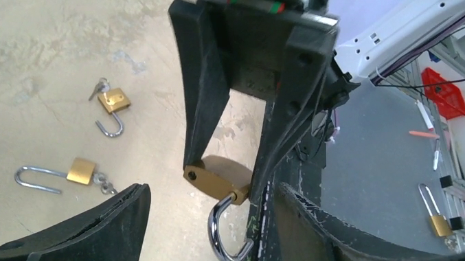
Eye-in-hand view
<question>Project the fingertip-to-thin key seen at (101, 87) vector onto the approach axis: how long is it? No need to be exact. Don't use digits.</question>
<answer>two hundred seventy-four millimetres</answer>
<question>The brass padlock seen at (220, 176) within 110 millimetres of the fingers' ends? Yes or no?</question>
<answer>yes</answer>
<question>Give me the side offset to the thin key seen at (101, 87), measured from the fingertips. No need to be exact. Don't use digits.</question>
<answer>left: one hundred seventy-nine millimetres</answer>
